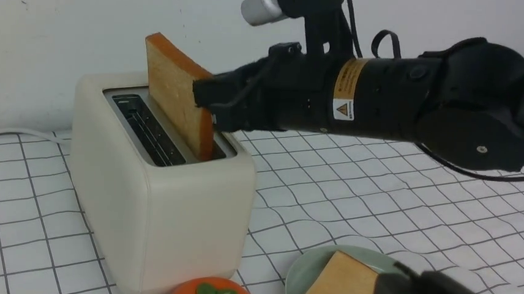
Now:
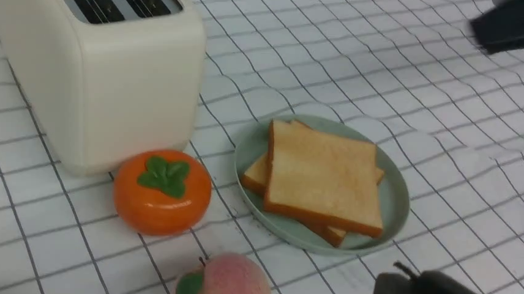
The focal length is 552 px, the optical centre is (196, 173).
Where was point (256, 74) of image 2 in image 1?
[299, 207]
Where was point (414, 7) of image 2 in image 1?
hidden
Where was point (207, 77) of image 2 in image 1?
[253, 209]
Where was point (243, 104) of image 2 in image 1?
[288, 235]
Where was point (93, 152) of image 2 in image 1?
[148, 278]
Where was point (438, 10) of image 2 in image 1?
hidden
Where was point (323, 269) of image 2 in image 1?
out of view
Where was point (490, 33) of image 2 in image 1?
moved
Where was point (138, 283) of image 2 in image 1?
out of view
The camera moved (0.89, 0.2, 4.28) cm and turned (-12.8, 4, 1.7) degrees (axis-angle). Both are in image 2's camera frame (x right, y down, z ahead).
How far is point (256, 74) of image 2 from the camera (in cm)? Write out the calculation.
In image 1: (299, 207)
Lens distortion: small
Corrected for the turn = (299, 207) rotated by (12.8, -4, -1.7) degrees = (260, 81)
Parallax in y = 81 − 74 = 7 px, too small to triangulate
Depth ≈ 71.4 cm
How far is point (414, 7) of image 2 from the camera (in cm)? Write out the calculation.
In image 1: hidden, so can't triangulate
Depth ≈ 93.1 cm
